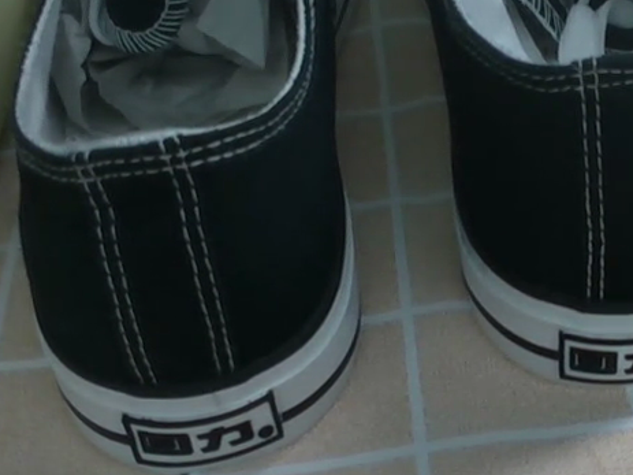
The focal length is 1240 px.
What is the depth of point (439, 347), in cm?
28.7
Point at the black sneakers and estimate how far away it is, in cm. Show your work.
Pixel: (189, 151)
Endpoints: (15, 103), (335, 101)
Size in the image = sqrt((335 - 15)^2 + (103 - 101)^2) = 320 px
Physical size ≈ 6.2 cm
Distance from the camera = focal length * physical size / size in the image = 1240 * 6.2 / 320 = 24.0 cm
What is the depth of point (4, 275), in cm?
31.5
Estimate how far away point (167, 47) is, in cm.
28.2
